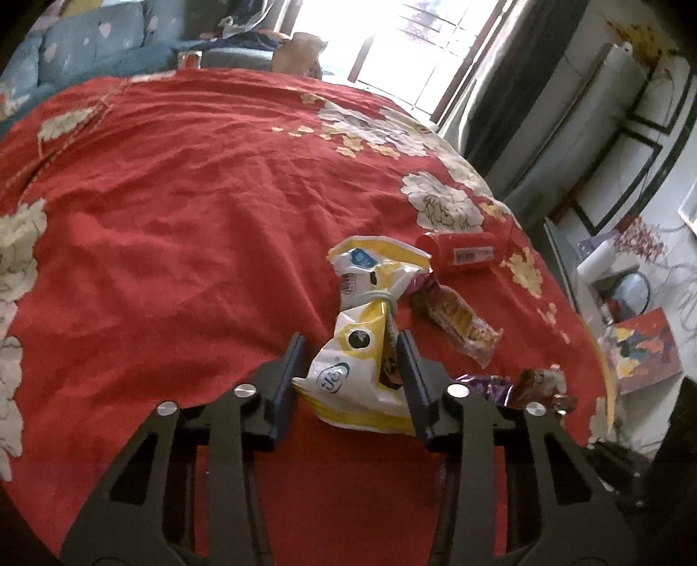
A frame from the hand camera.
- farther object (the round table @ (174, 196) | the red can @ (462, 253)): the red can
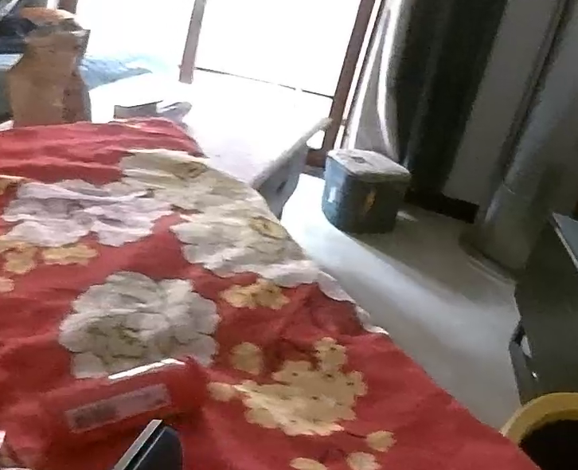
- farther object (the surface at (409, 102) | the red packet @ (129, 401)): the surface at (409, 102)
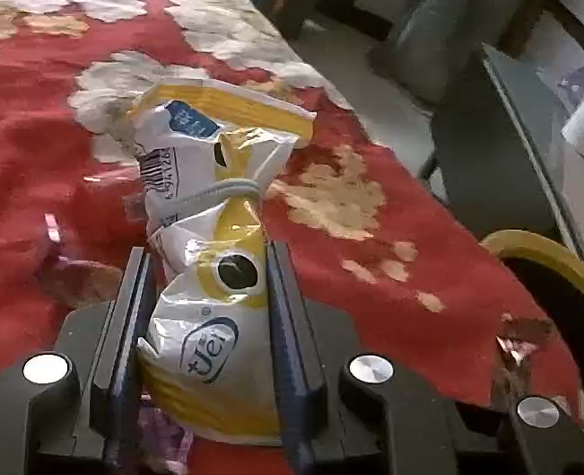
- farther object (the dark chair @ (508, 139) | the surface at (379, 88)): the surface at (379, 88)
